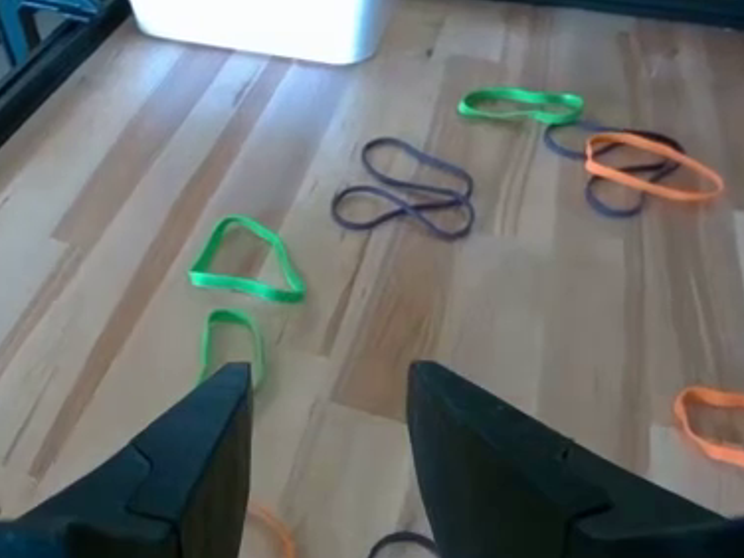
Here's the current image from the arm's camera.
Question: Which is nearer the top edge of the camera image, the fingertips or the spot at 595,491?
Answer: the fingertips

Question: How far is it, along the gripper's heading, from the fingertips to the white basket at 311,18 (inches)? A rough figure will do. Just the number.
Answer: 14

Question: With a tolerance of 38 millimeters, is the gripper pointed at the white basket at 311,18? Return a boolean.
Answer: false

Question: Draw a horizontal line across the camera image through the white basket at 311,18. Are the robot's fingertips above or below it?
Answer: below

